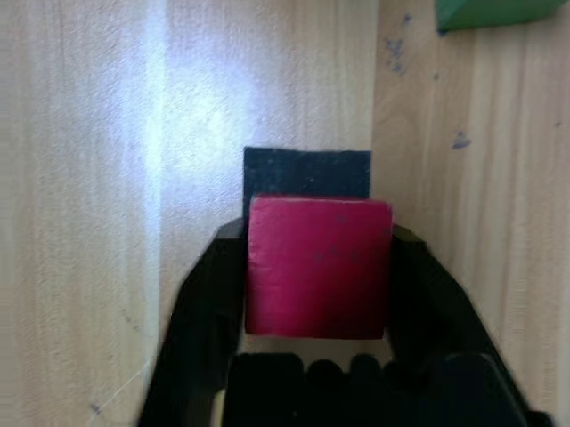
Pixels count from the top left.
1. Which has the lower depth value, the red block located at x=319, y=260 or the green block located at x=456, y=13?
The red block.
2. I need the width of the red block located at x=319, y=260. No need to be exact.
4 centimetres.
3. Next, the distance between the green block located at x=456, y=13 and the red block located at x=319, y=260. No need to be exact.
10 centimetres.
